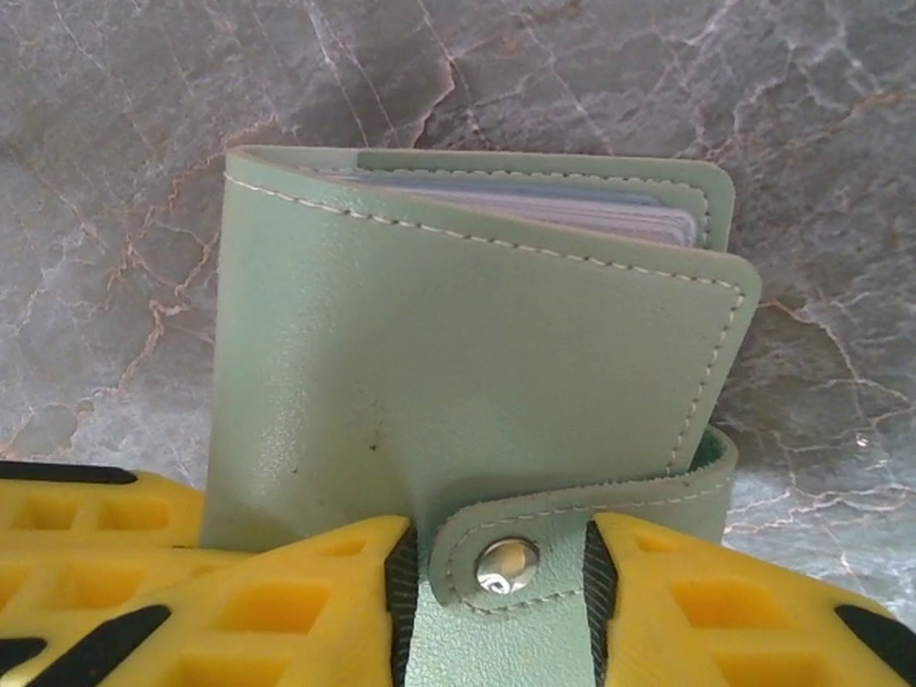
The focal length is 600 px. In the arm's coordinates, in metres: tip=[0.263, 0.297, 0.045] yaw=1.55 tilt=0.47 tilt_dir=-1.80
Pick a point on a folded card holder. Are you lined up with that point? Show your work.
Folded card holder: at (462, 348)
Going straight down, the gripper lands at: (501, 538)
Gap right in the image ≈ -0.004 m
Gap up in the image ≈ 0.033 m
Image right, in the arm's axes = (cos(yaw), sin(yaw)) = (cos(1.55), sin(1.55)) = (0.021, 1.000)
Image up, in the arm's axes = (-sin(yaw), cos(yaw)) = (-1.000, 0.021)
Move = gap right * image right + gap up * image up = -0.004 * (0.021, 1.000) + 0.033 * (-1.000, 0.021) = (-0.033, -0.003) m
Goal = tip + move = (0.263, 0.297) + (-0.033, -0.003) = (0.230, 0.294) m
Length of the move = sqrt((-0.033)^2 + (-0.003)^2) = 0.033 m
Lined up (within 0.02 m)? 0.033 >= 0.02, so no
